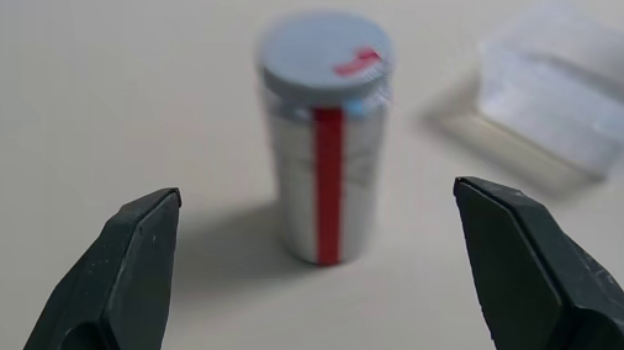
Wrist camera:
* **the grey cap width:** 45 millimetres
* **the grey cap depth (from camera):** 165 millimetres
